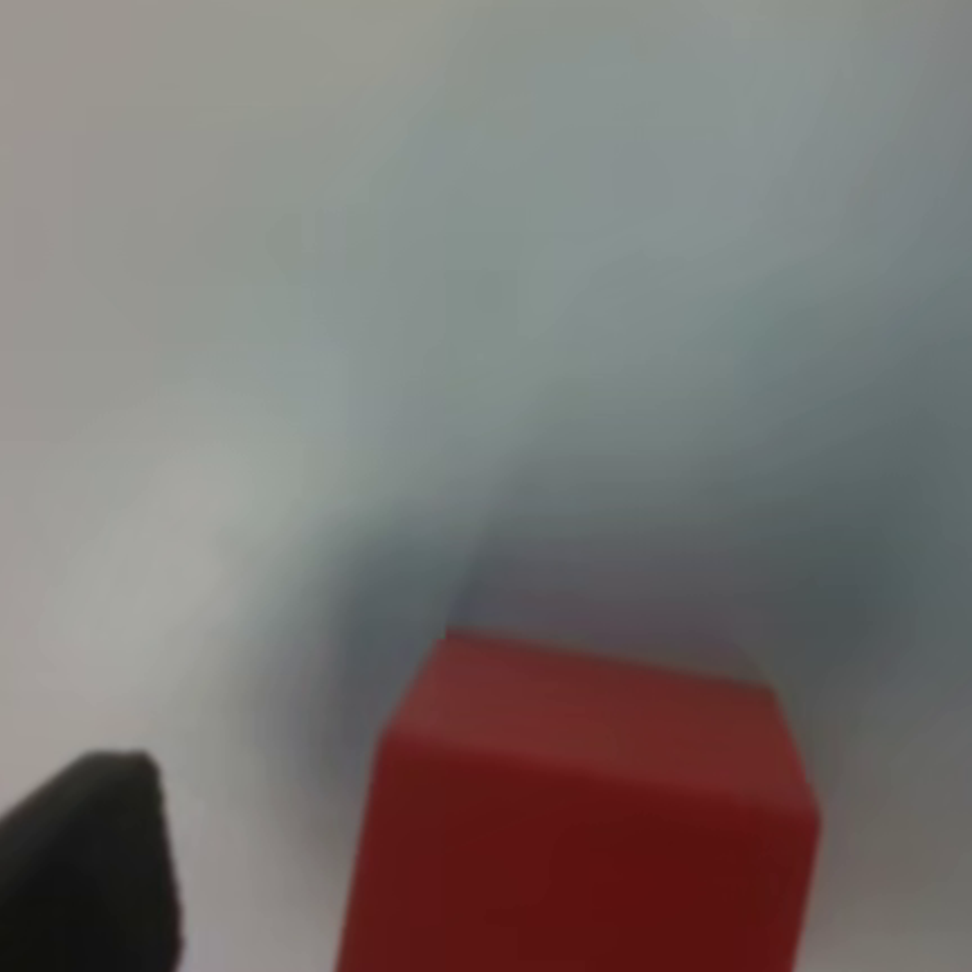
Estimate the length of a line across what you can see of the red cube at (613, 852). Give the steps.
Actual size ≈ 4.1 cm
Edges: (368, 809), (807, 887)
Apparent size = √((807 - 368)² + (887 - 809)²) = 446 px
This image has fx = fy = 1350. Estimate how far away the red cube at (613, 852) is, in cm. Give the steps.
Depth = focal length × actual size / apparent size = 1350 × 4.1 / 446 = 12.4 cm
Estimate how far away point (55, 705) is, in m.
0.172
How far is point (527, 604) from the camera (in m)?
0.169
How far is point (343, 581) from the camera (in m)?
0.169
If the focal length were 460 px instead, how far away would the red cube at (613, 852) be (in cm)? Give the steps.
Depth = focal length × actual size / apparent size = 460 × 4.1 / 446 = 4.2 cm
